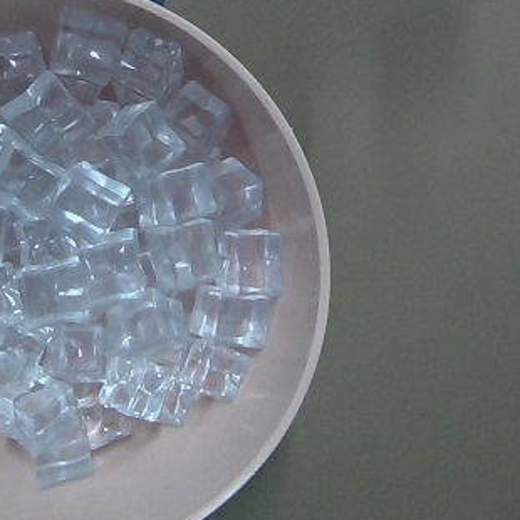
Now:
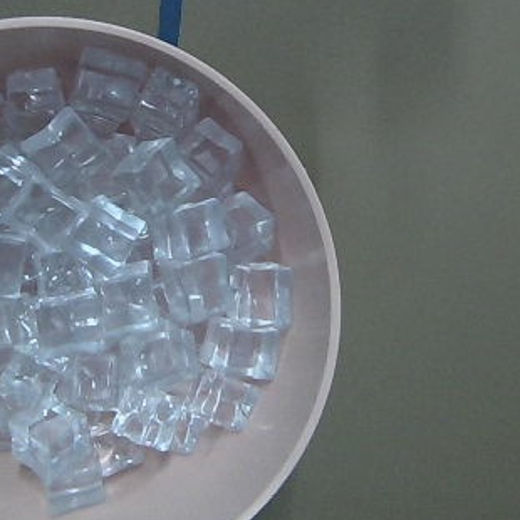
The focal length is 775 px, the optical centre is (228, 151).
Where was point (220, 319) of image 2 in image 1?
[208, 287]
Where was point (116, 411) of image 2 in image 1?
[103, 382]
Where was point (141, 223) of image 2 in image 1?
[125, 190]
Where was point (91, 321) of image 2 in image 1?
[76, 290]
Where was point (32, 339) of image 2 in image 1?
[16, 310]
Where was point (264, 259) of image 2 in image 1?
[253, 225]
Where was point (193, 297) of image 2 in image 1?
[180, 265]
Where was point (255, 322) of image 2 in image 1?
[245, 290]
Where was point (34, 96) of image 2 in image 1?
[13, 60]
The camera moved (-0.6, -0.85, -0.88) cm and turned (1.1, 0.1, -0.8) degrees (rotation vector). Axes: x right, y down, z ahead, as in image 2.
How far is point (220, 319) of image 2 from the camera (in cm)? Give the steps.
Same point in image 1: (208, 287)
Lens distortion: small
With the camera's turn undone = (208, 287) rotated by (-1.1, -0.1, 0.8) degrees = (205, 302)
Parallax in y = 302 - 319 = -17 px
Pixels from centre = 302 - 151 = 151 px
Depth = (focal length × move down - pixels from centre × move ahead) / parallax = (775 × (-0.85) - 151 × (-0.88)) / (-17) = (-658.75 - (-132.88)) / (-17) = -525.87 / (-17) = 30.9 cm
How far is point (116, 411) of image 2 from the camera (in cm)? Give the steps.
Same point in image 1: (103, 382)
Lens distortion: small
With the camera's turn undone = (103, 382) rotated by (-1.1, -0.1, 0.8) degrees = (98, 397)
Parallax in x = 98 - 116 = -18 px
Pixels from centre = 98 - 228 = -130 px
Depth = (focal length × move right - pixels from centre × move ahead) / parallax = (775 × (-0.6) - (-130) × (-0.88)) / (-18) = (-465 - 114.4) / (-18) = -579.4 / (-18) = 32.2 cm
